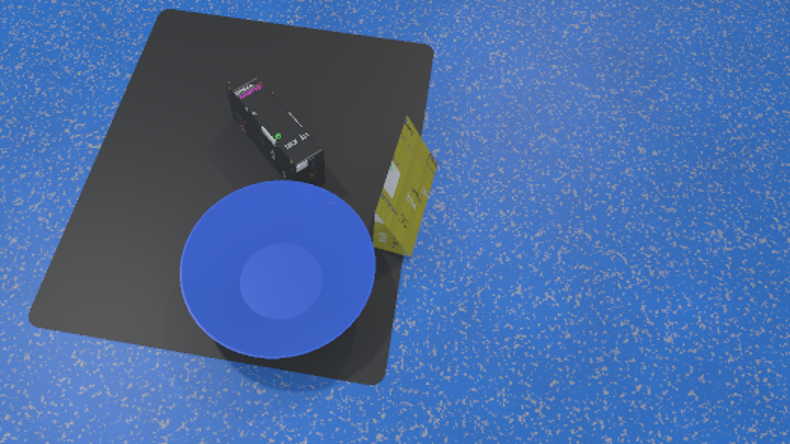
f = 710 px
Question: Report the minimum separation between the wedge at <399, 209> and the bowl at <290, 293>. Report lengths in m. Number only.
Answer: 0.005

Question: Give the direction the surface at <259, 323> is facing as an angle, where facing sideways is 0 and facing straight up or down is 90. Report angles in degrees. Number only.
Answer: 53

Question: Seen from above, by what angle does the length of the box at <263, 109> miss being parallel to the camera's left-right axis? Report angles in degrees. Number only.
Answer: 51

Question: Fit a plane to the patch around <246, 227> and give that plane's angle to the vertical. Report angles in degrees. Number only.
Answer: 52

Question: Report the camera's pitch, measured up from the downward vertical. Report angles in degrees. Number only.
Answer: 29

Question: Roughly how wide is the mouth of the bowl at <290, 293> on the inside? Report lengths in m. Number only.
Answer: 0.114

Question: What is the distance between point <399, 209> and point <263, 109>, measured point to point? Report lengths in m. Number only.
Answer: 0.113

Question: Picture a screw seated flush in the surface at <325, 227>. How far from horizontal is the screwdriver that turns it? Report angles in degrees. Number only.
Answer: 52

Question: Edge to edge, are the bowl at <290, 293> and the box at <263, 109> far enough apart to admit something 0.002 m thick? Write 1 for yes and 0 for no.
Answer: 1

